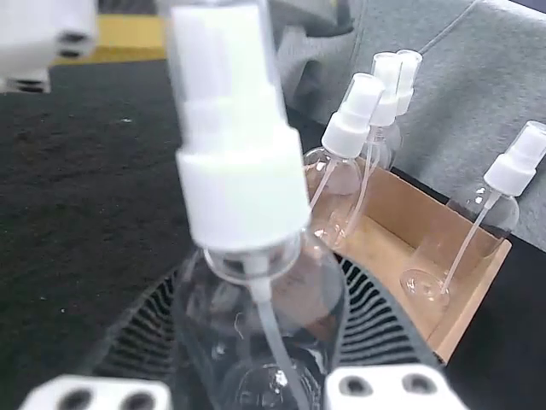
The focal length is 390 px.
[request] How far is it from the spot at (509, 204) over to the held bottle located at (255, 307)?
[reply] Best guess: 20.4 cm.
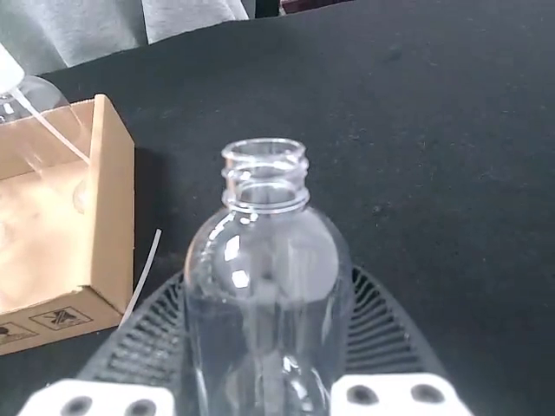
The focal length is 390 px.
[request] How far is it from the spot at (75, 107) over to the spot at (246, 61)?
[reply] Best guess: 14.3 cm.
